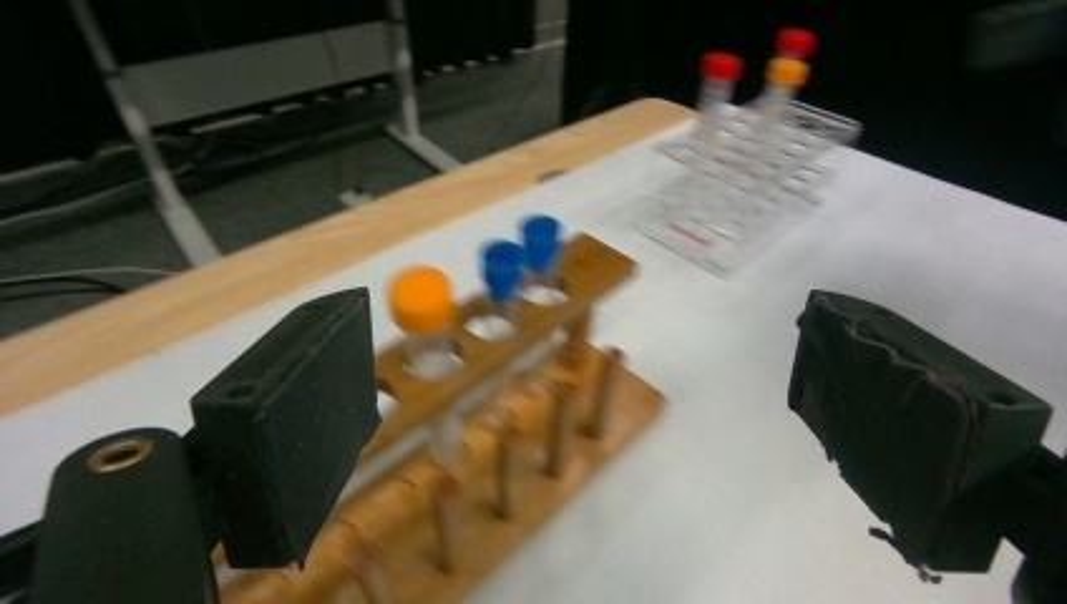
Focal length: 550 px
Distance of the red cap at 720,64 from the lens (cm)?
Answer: 35.3 centimetres
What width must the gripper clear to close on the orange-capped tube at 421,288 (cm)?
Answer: 1.6 centimetres
